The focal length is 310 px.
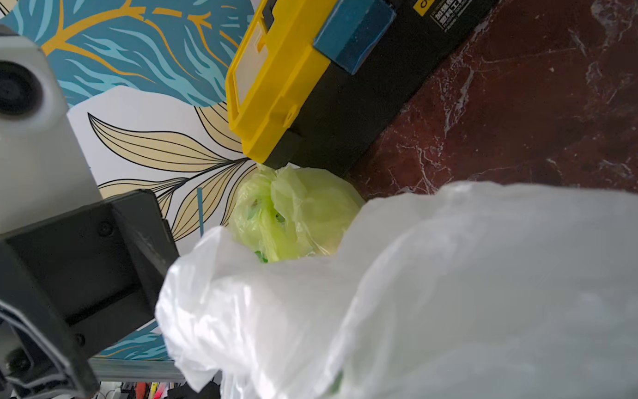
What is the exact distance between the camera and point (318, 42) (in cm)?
31.8

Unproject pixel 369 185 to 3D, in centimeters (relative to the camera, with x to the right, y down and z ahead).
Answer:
(6.6, -1.6, 43.1)

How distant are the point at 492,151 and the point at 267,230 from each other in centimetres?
23.6

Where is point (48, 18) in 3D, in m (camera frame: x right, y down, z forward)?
(-0.357, -0.221, 0.394)

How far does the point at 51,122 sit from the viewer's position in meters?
0.131

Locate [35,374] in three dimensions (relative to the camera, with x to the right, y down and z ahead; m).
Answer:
(-0.117, 0.067, 0.113)

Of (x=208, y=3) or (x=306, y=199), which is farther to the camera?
(x=208, y=3)

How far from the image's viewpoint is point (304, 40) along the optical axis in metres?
0.324

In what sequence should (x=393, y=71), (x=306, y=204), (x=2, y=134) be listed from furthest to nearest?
(x=393, y=71) → (x=306, y=204) → (x=2, y=134)

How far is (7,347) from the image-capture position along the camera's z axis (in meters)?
0.115

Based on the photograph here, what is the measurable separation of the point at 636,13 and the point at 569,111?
0.239ft

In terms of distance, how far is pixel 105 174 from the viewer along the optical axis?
0.495m

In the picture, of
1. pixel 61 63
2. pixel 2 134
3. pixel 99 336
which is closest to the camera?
pixel 2 134

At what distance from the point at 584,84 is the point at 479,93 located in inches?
3.37

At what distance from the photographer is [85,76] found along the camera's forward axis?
435 millimetres

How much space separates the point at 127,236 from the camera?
14.8 cm

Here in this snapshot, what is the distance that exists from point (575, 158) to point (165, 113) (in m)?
0.522

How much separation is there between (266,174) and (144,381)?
0.604 meters

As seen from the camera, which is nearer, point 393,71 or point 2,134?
point 2,134

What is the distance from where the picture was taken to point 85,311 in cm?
14.4

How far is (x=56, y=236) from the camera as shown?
130 mm

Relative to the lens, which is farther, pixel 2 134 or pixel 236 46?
pixel 236 46
